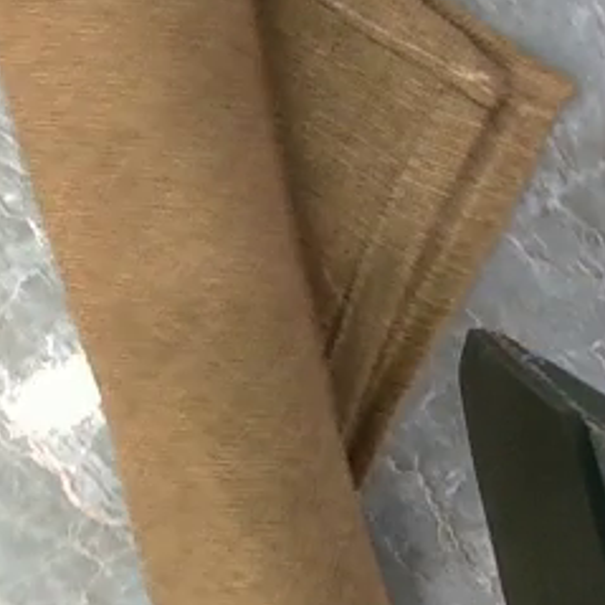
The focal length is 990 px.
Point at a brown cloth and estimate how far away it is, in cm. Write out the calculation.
Location: (279, 148)
Opposite edges: (68, 304), (528, 171)
Span in pixels = √((528 − 68)² + (304 − 171)²) = 479 px
Real span ≈ 9.4 cm
Depth = focal length × real span / span in pixels = 990 × 9.4 / 479 = 19.4 cm
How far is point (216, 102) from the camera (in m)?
0.181
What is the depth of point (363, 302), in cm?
20.6
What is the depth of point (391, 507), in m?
0.217
